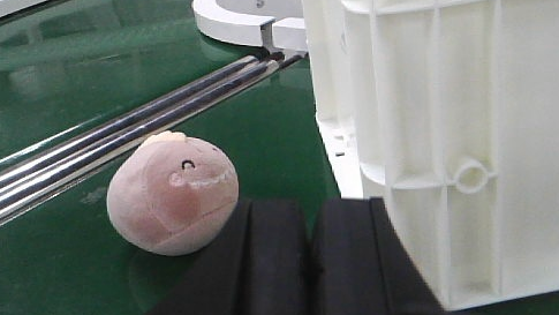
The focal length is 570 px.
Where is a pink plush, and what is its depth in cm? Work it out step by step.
Position in the image: (173, 194)
Opposite edges: (135, 245), (211, 143)
Apparent size = sqrt((211 - 135)**2 + (245 - 143)**2) = 127 px
Physical size ~ 8.0 cm
Distance = focal length * physical size / apparent size = 570 * 8.0 / 127 = 35.9 cm
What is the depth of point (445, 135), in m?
0.282
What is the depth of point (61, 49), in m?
0.939
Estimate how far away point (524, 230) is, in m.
0.305
